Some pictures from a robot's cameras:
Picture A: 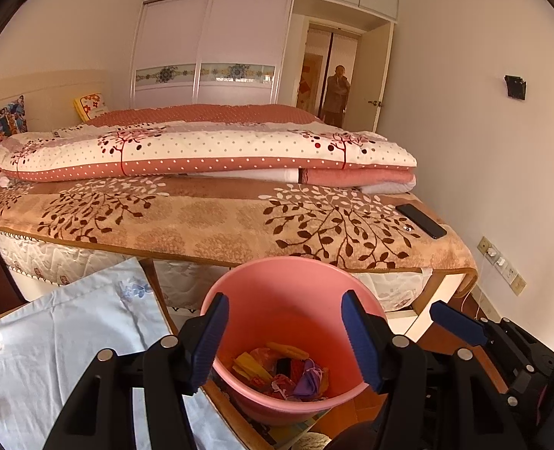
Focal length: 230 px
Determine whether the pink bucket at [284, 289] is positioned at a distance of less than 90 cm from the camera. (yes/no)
Yes

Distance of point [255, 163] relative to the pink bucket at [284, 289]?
About 34.2 cm

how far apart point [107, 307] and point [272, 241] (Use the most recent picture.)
About 30.1 cm

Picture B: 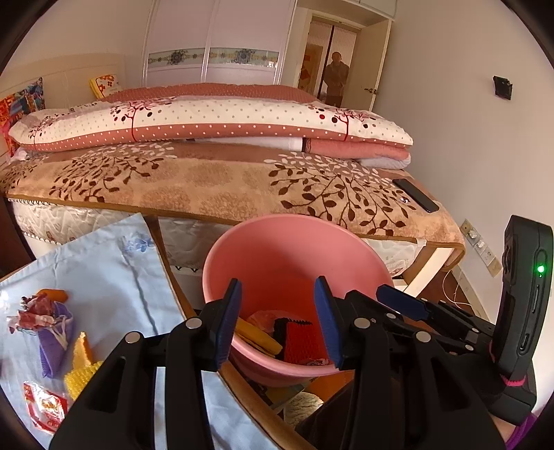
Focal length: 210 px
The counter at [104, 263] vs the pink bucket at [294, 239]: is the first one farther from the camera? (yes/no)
No

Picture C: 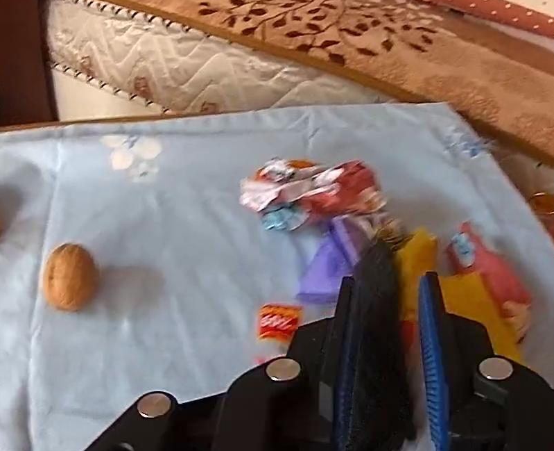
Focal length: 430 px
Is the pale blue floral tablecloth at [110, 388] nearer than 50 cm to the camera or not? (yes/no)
Yes

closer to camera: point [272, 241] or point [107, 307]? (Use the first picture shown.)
Point [107, 307]

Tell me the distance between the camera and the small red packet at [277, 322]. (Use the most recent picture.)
About 22.2 cm

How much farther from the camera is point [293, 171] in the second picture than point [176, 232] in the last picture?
18.0 cm

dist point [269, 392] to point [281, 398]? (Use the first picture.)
About 2.2 cm

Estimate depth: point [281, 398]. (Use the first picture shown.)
About 28.3 cm

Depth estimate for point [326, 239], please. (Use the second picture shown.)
About 32.0 cm

